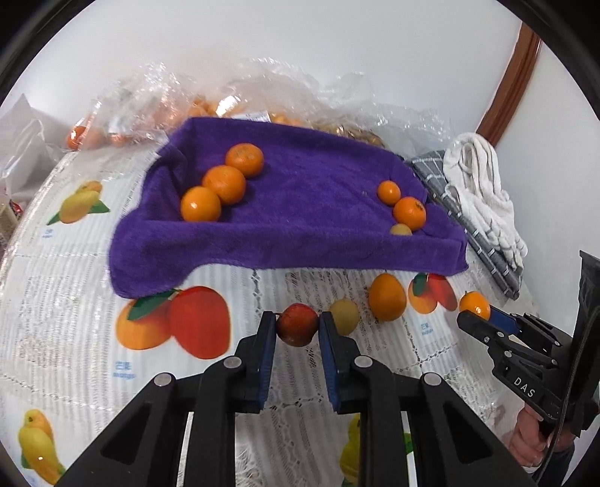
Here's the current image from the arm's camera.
Query: Camera-to-spot at (150,265) range?
A: 127 millimeters
B: 227 millimeters
Result: A
Query: Is it more than 90 millimeters from the camera to the purple towel-lined tray seen at (300,240)?
A: No
B: Yes
Result: B
Query: Let me know the depth of the small red fruit seen at (297,324).
A: 114 millimeters
B: 81 millimeters
Result: A
Query: Given the spot at (324,217) and the small yellow-green fruit seen at (345,315), return the one closer to the camera.
A: the spot at (324,217)
B: the small yellow-green fruit seen at (345,315)
Result: B
Query: Is the spot at (344,263) or the spot at (123,217) the nearer one?
A: the spot at (123,217)
B: the spot at (344,263)
Result: A
